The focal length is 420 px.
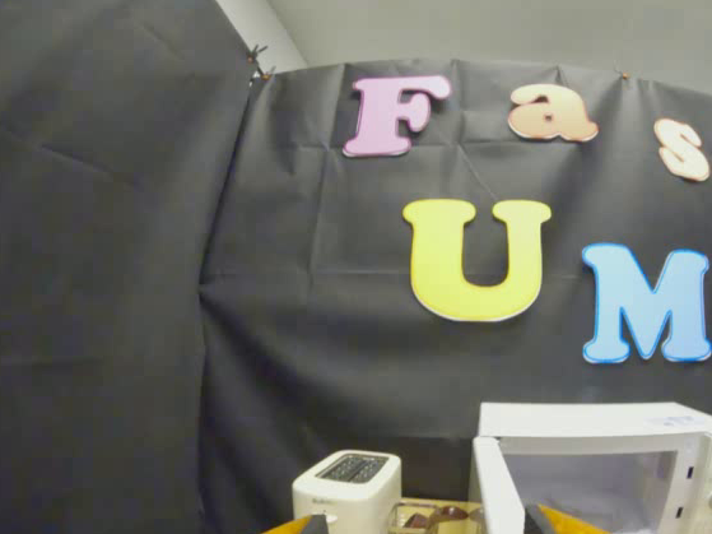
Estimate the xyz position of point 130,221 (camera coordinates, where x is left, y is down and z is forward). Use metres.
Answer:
(0.482, -0.129, 0.772)

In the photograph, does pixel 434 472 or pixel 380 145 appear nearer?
pixel 434 472

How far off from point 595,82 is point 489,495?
131.8 centimetres

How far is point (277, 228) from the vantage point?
100.9 centimetres

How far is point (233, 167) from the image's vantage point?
110.2 centimetres

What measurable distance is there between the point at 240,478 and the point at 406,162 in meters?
1.011

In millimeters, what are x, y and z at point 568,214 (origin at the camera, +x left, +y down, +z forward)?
(-512, -164, 899)

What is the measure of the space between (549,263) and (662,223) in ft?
1.203

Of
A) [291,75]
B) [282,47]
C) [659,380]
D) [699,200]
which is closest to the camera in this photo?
[659,380]

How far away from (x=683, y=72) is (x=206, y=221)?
272.0cm

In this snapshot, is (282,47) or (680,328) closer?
(680,328)

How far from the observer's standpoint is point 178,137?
3.014ft

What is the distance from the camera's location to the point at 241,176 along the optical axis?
1.086 m

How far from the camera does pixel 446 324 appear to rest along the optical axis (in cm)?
86.5

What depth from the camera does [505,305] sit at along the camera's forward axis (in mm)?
851

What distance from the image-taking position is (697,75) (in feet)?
5.183

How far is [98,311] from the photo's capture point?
66.8cm

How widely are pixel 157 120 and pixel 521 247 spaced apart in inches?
36.75

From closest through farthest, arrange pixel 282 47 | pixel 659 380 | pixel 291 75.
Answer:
pixel 659 380 → pixel 291 75 → pixel 282 47

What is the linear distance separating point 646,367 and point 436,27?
7.917ft

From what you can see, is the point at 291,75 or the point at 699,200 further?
the point at 291,75

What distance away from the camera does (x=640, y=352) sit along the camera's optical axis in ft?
2.514

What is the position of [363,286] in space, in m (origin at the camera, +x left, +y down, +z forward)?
(-0.017, 0.049, 0.926)
